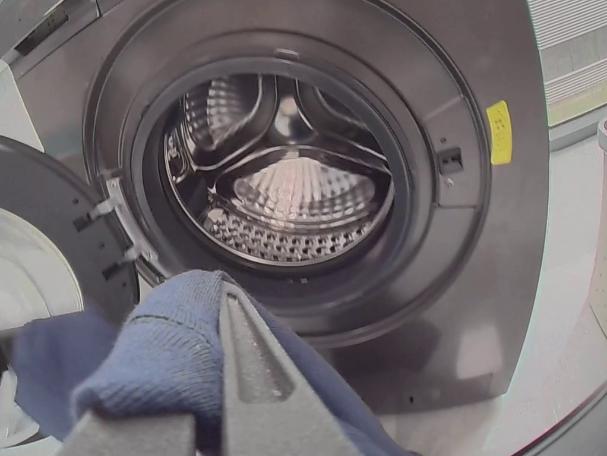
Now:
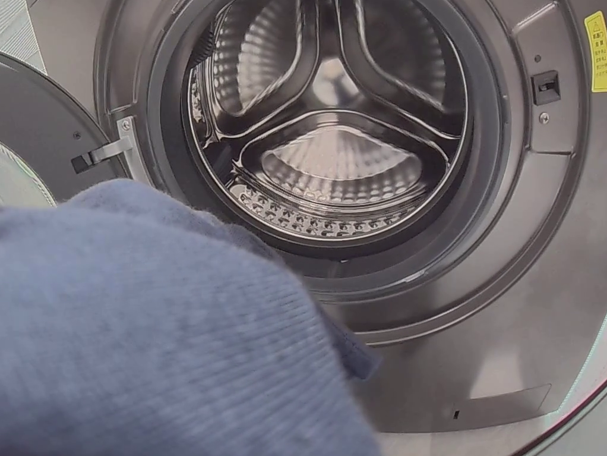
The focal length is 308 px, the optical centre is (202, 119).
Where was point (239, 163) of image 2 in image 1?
[214, 190]
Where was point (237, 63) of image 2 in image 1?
[207, 107]
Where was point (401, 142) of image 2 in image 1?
[355, 168]
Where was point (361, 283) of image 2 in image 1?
[314, 302]
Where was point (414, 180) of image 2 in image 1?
[368, 199]
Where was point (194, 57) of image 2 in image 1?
[168, 125]
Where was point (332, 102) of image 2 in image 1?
[291, 136]
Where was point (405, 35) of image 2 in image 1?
hidden
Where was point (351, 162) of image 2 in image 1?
[313, 184]
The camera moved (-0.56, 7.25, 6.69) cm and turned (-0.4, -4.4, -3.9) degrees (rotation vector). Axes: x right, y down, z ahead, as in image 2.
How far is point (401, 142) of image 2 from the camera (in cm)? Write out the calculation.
Match in image 1: (355, 168)
Lens distortion: too large to triangulate
Depth by eye: about 45.6 cm
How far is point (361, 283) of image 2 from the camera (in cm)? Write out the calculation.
Match in image 1: (314, 302)
Lens distortion: too large to triangulate
Depth by eye: about 24.8 cm
